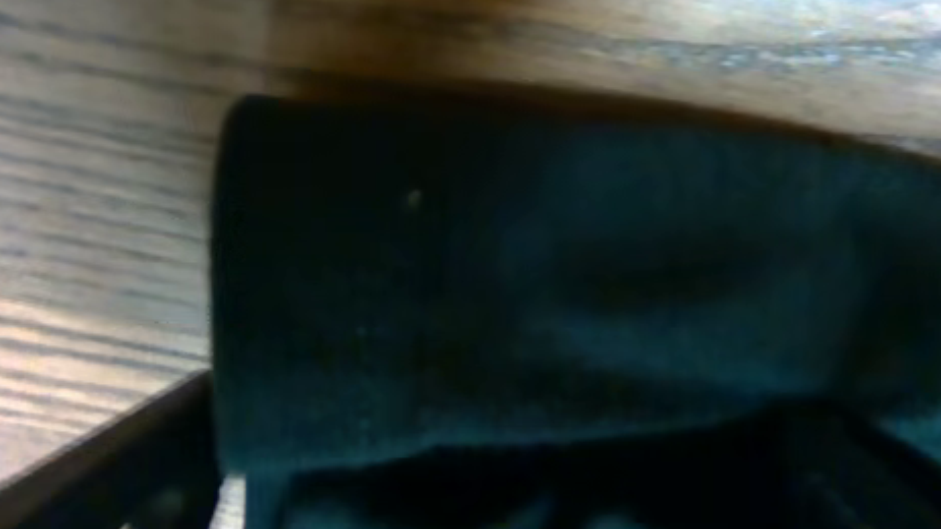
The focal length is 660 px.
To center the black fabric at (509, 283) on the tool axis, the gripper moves 0 inches to the right and 1 inch up.
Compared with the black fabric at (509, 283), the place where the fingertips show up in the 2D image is lower.
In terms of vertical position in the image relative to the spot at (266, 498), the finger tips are further up.
